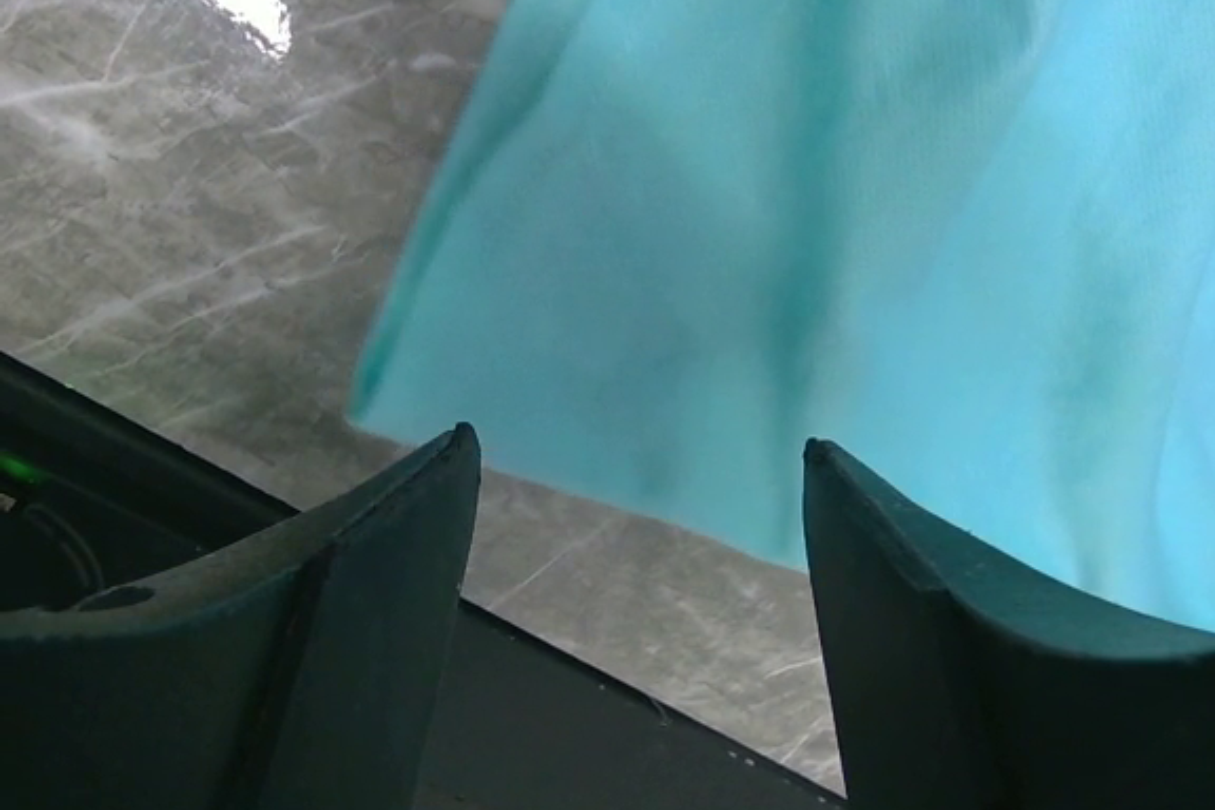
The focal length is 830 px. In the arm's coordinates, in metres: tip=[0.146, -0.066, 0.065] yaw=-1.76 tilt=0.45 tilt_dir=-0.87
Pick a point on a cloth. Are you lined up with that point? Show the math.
Cloth: pixel (931, 159)
Spot straight below the gripper: (576, 306)
Error right in the image ≈ 0.089 m
Error up in the image ≈ 0.030 m
Image right, in the arm's axes = (cos(yaw), sin(yaw)) = (cos(-1.76), sin(-1.76)) = (-0.188, -0.982)
Image up, in the arm's axes = (-sin(yaw), cos(yaw)) = (0.982, -0.188)
Move = error right × image right + error up × image up = 0.089 × (-0.188, -0.982) + 0.030 × (0.982, -0.188) = (0.013, -0.093) m
New position = tip + move = (0.146, -0.066) + (0.013, -0.093) = (0.159, -0.159) m
Length of the move = √(0.013² + (-0.093)²) = 0.094 m
Lined up (within 0.02 m)? 0.094 ≥ 0.02, so no
